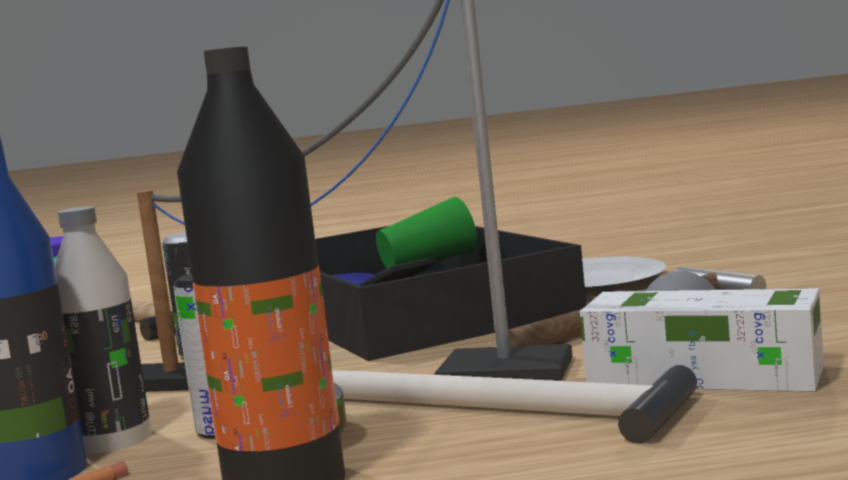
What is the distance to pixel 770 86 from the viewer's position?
536.6 centimetres

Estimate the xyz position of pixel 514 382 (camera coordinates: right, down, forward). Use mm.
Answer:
(73, 115, 905)

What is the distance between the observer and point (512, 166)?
2.92 meters

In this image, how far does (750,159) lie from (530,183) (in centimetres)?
48.8

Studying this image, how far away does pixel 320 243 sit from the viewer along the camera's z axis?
4.866ft

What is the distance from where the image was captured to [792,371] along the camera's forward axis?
878 millimetres

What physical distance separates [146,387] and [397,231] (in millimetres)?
380

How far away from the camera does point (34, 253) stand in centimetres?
84.3

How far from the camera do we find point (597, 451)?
799mm

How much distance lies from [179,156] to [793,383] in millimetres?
4473

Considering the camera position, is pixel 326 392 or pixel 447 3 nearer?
pixel 326 392

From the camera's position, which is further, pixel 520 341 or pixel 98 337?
pixel 520 341

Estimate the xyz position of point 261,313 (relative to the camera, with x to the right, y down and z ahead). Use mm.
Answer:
(-108, 49, 745)

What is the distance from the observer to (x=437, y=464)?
31.88 inches

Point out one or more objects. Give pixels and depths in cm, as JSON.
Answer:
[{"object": "hammer", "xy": [534, 395], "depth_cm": 89.0}, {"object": "bottle", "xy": [257, 285], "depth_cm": 74.2}]

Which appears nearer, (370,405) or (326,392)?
(326,392)

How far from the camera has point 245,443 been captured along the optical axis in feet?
2.50

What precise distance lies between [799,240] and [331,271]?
626 mm
